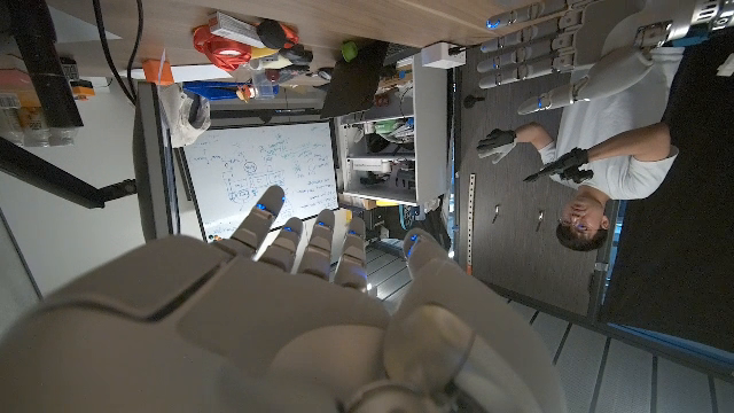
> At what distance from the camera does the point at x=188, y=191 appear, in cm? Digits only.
143.1
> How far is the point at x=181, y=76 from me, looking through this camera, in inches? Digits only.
31.9
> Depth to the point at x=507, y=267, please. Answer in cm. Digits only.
151.4
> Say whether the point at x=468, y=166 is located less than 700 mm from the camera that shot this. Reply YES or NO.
NO
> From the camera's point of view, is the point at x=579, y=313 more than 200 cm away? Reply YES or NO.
NO
